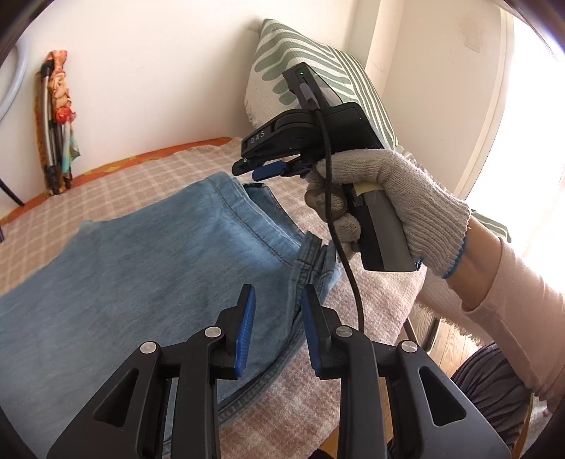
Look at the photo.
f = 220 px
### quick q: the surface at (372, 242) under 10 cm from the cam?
No

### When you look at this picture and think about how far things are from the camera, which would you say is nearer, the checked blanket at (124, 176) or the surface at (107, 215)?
It looks like the surface at (107, 215) is nearer.

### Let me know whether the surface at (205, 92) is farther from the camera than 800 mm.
No

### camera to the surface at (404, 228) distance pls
13.3 cm, roughly.

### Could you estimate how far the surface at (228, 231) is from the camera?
I'd estimate 23.3 cm.

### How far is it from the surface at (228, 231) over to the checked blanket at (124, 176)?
My estimate is 32.7 cm.

